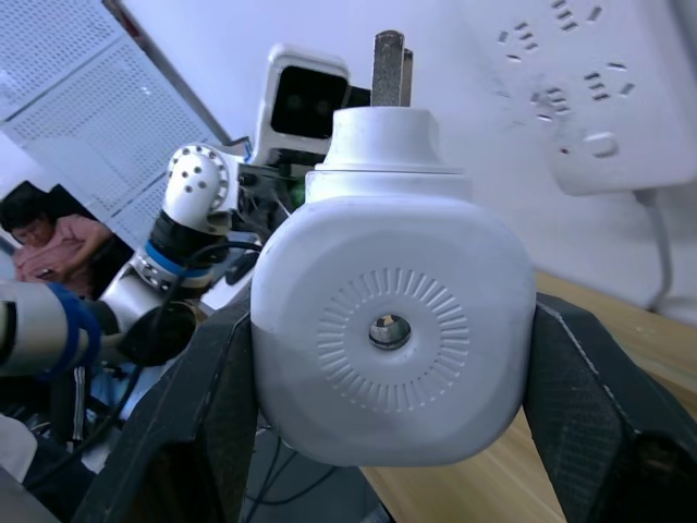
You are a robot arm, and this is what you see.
Query: Is it the point at (47, 135) or the point at (456, 458) that's farther from the camera?
Result: The point at (47, 135)
Query: For this image, determine the depth of the heater seen at (392, 331).
Result: 8.8 centimeters
Query: For this image, determine the depth of the point at (334, 239).
Result: 8.0 centimeters
Query: What distance separates the point at (565, 144) from the camera?
Result: 26.4 centimeters
Query: Checking: how far is the point at (631, 137) from my camera right now?
Result: 23.1 centimeters
Query: Estimate the real-world distance between the point at (456, 458) and the heater seen at (392, 331).
Result: 3.0 centimeters
Query: Guess how far the point at (327, 56) is from the lens.
Result: 24.4 centimeters
